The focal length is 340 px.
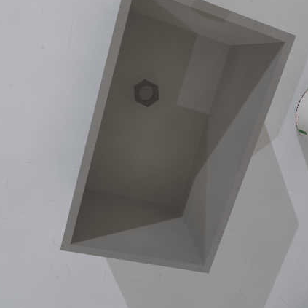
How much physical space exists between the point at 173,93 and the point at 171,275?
0.506 ft

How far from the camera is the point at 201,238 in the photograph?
207mm

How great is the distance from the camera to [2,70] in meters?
0.23

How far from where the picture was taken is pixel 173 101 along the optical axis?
0.24 metres

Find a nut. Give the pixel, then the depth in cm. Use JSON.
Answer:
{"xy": [154, 96], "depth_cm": 23.4}

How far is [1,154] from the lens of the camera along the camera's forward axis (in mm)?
244

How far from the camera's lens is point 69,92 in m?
0.24

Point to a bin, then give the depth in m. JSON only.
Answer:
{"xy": [176, 140], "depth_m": 0.254}

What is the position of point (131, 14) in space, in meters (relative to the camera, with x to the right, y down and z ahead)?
(-0.015, -0.091, 0.226)

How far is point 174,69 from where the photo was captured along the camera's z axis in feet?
0.79

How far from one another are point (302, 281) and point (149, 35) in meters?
0.26

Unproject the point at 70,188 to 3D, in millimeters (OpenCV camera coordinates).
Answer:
(-62, 25, 257)

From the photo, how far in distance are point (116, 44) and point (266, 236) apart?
8.48 inches

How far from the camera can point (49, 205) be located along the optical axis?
0.26 metres

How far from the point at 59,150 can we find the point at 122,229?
7.9 cm

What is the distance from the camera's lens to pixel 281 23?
0.24m
